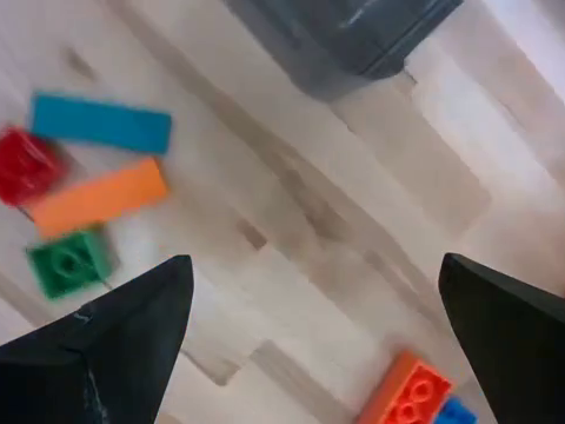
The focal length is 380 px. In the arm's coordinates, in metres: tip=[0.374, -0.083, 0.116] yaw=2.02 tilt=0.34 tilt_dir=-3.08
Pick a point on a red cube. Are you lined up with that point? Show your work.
Red cube: at (17, 165)
Where the gripper would land: (279, 230)
Error right in the image ≈ -0.138 m
Error up in the image ≈ 0.038 m
Image right, in the arm's axes = (cos(yaw), sin(yaw)) = (cos(2.02), sin(2.02)) = (-0.434, 0.901)
Image up, in the arm's axes = (-sin(yaw), cos(yaw)) = (-0.901, -0.434)
Move = error right × image right + error up × image up = -0.138 × (-0.434, 0.901) + 0.038 × (-0.901, -0.434) = (0.026, -0.141) m
New position = tip + move = (0.374, -0.083) + (0.026, -0.141) = (0.400, -0.224) m
Length of the move = √(0.026² + (-0.141)²) = 0.143 m
Lined up (within 0.02 m)? 0.143 ≥ 0.02, so no
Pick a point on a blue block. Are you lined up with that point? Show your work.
Blue block: at (70, 118)
Where the gripper would land: (279, 230)
Error right in the image ≈ -0.115 m
Error up in the image ≈ 0.065 m
Image right, in the arm's axes = (cos(yaw), sin(yaw)) = (cos(2.02), sin(2.02)) = (-0.434, 0.901)
Image up, in the arm's axes = (-sin(yaw), cos(yaw)) = (-0.901, -0.434)
Move = error right × image right + error up × image up = -0.115 × (-0.434, 0.901) + 0.065 × (-0.901, -0.434) = (-0.009, -0.132) m
New position = tip + move = (0.374, -0.083) + (-0.009, -0.132) = (0.365, -0.215) m
Length of the move = √((-0.009)² + (-0.132)²) = 0.132 m
Lined up (within 0.02 m)? 0.132 ≥ 0.02, so no
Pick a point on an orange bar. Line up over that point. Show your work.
Orange bar: at (130, 189)
Where the gripper would land: (279, 230)
Error right in the image ≈ -0.085 m
Error up in the image ≈ 0.027 m
Image right, in the arm's axes = (cos(yaw), sin(yaw)) = (cos(2.02), sin(2.02)) = (-0.434, 0.901)
Image up, in the arm's axes = (-sin(yaw), cos(yaw)) = (-0.901, -0.434)
Move = error right × image right + error up × image up = -0.085 × (-0.434, 0.901) + 0.027 × (-0.901, -0.434) = (0.013, -0.088) m
New position = tip + move = (0.374, -0.083) + (0.013, -0.088) = (0.387, -0.171) m
Length of the move = √(0.013² + (-0.088)²) = 0.089 m
Already lined up (within 0.02 m)? 0.089 ≥ 0.02, so no
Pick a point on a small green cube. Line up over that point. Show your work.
Small green cube: at (70, 260)
Where the gripper would land: (279, 230)
Error right in the image ≈ -0.115 m
Error up in the image ≈ -0.012 m
Image right, in the arm's axes = (cos(yaw), sin(yaw)) = (cos(2.02), sin(2.02)) = (-0.434, 0.901)
Image up, in the arm's axes = (-sin(yaw), cos(yaw)) = (-0.901, -0.434)
Move = error right × image right + error up × image up = -0.115 × (-0.434, 0.901) + (-0.012) × (-0.901, -0.434) = (0.061, -0.098) m
New position = tip + move = (0.374, -0.083) + (0.061, -0.098) = (0.435, -0.181) m
Length of the move = √(0.061² + (-0.098)²) = 0.115 m
Already lined up (within 0.02 m)? 0.115 ≥ 0.02, so no
